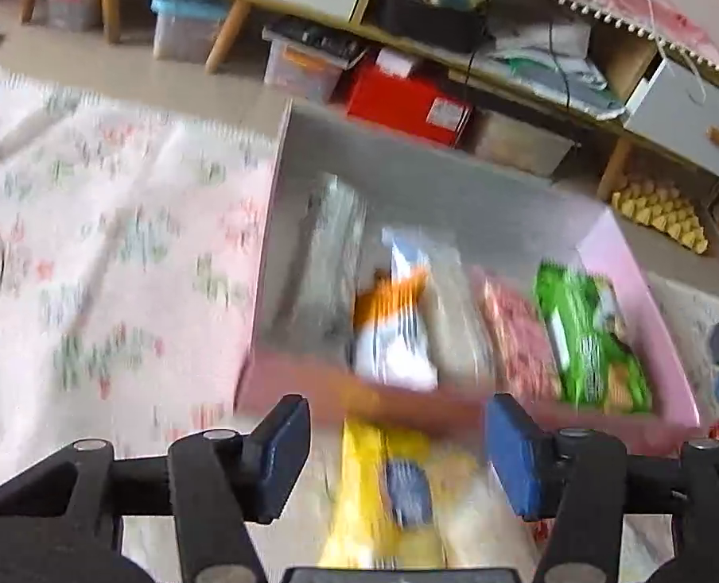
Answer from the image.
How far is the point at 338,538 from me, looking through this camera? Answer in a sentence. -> The point at 338,538 is at a depth of 21.0cm.
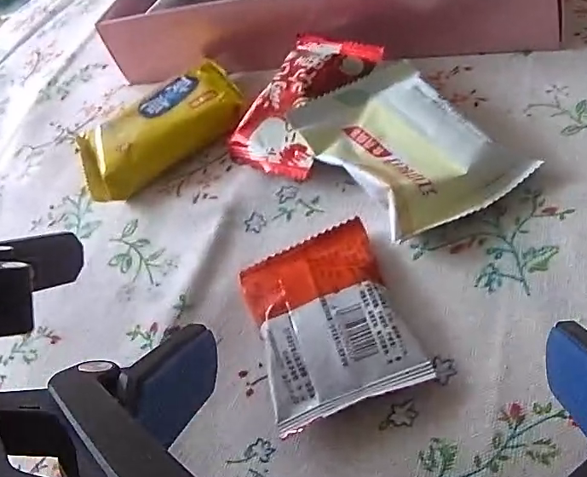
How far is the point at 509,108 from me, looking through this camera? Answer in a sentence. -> The point at 509,108 is at a depth of 24.9cm.
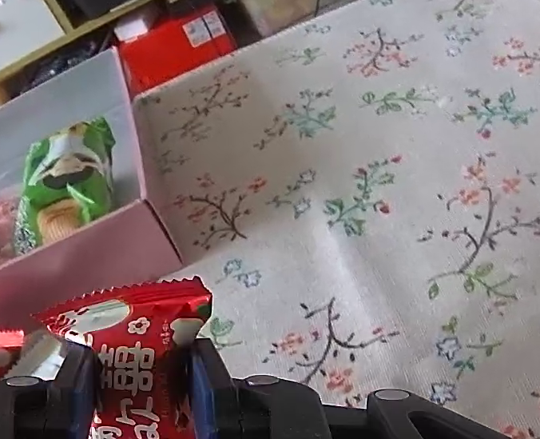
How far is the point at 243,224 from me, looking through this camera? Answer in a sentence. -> The point at 243,224 is at a depth of 29.1cm.
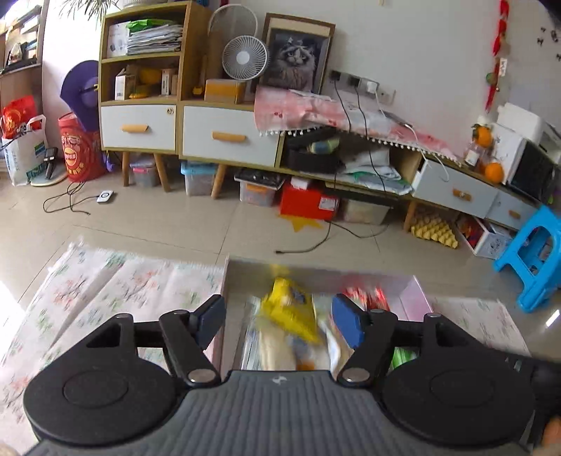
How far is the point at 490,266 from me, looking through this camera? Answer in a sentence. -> The point at 490,266 is at a depth of 103.4cm.
